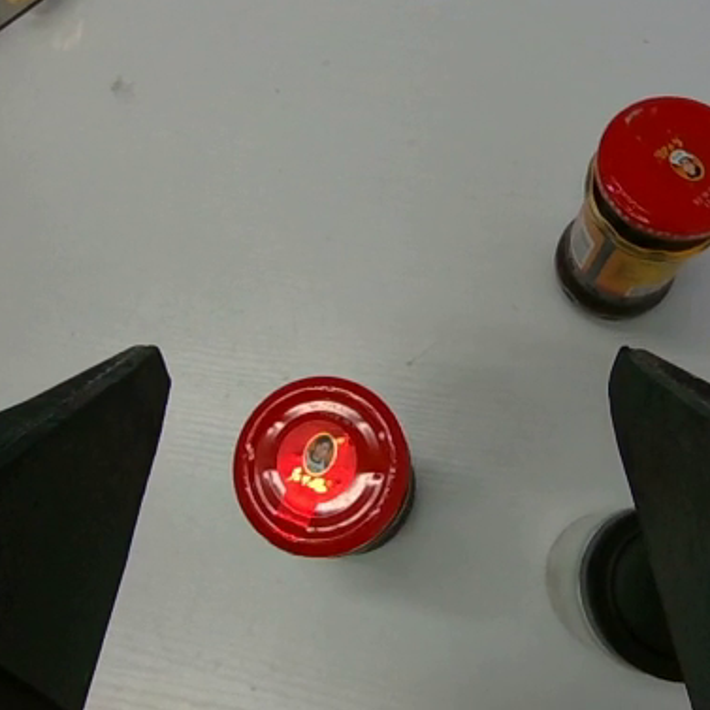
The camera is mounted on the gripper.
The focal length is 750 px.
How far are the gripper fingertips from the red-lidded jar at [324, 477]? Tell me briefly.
14 cm away.
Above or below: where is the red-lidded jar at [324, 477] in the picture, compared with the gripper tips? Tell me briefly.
The red-lidded jar at [324, 477] appears below the gripper tips in the picture.
